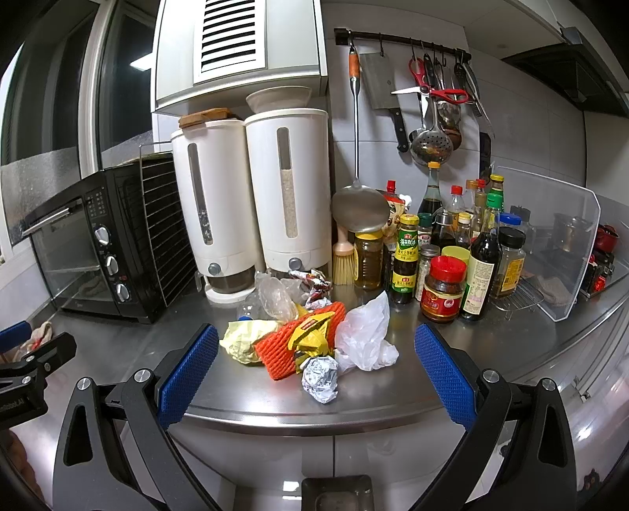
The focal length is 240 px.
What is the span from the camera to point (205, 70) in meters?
0.390

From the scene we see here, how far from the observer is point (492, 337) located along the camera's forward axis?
34.5 centimetres

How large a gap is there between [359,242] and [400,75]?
0.456 metres

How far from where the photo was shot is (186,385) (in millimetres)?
74

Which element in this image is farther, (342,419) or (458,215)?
(458,215)

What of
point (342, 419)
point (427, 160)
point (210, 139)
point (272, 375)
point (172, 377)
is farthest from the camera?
point (427, 160)

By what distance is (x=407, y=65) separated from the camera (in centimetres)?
44.3

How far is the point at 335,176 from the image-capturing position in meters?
0.586

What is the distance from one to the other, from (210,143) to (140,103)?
645 millimetres

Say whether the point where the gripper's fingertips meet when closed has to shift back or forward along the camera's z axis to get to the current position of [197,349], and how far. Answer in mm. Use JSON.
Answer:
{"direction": "back", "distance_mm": 42}

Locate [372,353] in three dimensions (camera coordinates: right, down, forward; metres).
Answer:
(0.080, 0.129, 0.304)

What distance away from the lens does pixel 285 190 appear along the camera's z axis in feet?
1.386

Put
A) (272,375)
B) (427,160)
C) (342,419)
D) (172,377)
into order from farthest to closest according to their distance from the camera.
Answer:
(427,160), (272,375), (342,419), (172,377)

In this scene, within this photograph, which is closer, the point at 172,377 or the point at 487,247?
the point at 172,377

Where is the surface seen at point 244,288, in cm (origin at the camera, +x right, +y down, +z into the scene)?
(-16.2, 7.1, 55.1)

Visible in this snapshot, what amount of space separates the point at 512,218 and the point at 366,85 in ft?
1.510

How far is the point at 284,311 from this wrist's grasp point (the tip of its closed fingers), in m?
0.228

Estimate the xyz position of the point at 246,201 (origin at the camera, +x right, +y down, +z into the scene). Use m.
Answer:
(-0.140, -0.117, 0.482)

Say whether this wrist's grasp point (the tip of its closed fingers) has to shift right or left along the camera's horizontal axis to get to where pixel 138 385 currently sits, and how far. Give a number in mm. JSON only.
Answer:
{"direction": "left", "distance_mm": 60}

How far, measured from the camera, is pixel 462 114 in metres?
0.495

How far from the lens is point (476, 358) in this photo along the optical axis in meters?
0.313

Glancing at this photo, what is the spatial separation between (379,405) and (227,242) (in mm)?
403

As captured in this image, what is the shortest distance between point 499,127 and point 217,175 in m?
0.856

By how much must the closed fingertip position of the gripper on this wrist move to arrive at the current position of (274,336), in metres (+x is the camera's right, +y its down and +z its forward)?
(-0.055, 0.072, 0.192)

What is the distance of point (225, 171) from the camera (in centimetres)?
41.9

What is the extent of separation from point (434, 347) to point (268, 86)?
58.2cm

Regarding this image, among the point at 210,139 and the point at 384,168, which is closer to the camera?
the point at 210,139
